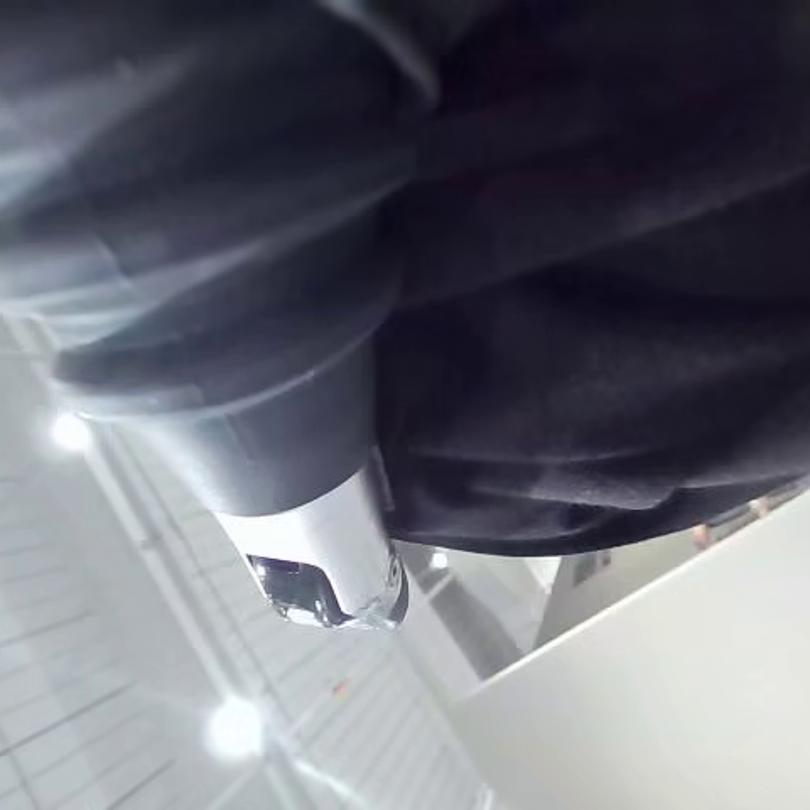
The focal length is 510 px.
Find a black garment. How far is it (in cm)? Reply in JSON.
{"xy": [226, 139], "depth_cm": 4.4}
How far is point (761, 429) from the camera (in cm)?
7.3
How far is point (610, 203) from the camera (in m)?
0.061
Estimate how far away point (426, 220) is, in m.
0.065
